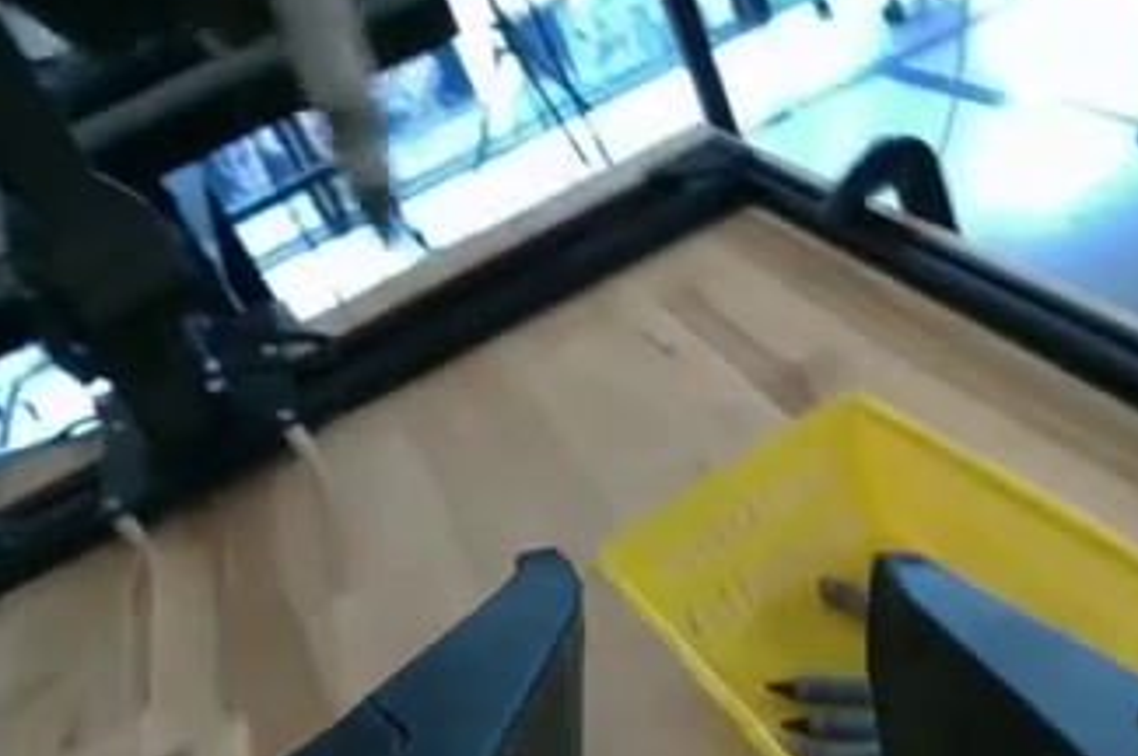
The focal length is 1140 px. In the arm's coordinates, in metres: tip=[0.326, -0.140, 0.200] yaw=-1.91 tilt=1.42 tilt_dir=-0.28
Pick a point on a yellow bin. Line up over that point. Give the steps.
Yellow bin: pixel (1006, 540)
Spot straight below the gripper: below the picture
Gap right in the picture ≈ 0.050 m
Gap up in the picture ≈ 0.201 m
Picture right, in the arm's axes = (cos(yaw), sin(yaw)) = (cos(-1.91), sin(-1.91)) = (-0.333, -0.943)
Picture up, in the arm's axes = (-sin(yaw), cos(yaw)) = (0.943, -0.333)
Move = gap right × picture right + gap up × picture up = 0.050 × (-0.333, -0.943) + 0.201 × (0.943, -0.333) = (0.173, -0.114) m
Goal = tip + move = (0.326, -0.140) + (0.173, -0.114) = (0.499, -0.254) m
Length of the move = √(0.173² + (-0.114)²) = 0.207 m
Already lined up (within 0.02 m)? 0.207 ≥ 0.02, so no
